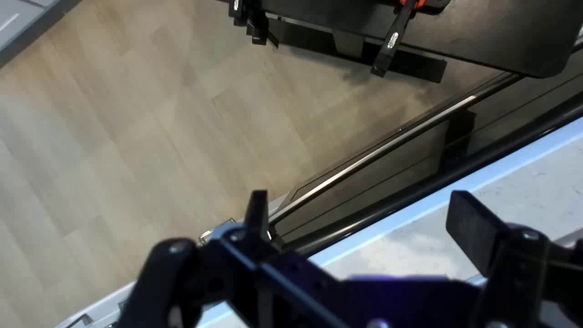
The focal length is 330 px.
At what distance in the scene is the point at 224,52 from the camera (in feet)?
4.107

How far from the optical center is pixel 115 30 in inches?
52.12

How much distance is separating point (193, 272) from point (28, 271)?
1.959 metres

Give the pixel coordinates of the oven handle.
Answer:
(364, 160)

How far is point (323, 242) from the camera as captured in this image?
35.0 centimetres

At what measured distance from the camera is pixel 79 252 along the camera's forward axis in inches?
59.26

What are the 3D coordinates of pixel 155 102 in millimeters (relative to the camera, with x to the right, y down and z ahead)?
(-556, -252, 1337)

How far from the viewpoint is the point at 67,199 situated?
1.481 meters

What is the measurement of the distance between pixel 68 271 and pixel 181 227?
0.618 m

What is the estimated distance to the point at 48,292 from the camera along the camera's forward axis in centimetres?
156.5

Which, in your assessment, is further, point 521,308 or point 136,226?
point 136,226

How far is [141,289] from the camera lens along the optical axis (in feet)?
0.293

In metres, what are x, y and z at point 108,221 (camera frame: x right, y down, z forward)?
(-0.809, 0.244, 1.457)

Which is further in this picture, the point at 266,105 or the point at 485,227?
the point at 266,105

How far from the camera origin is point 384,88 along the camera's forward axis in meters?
1.181

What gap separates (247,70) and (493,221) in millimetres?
1210

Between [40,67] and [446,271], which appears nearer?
[446,271]

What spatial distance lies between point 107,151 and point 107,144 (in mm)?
31
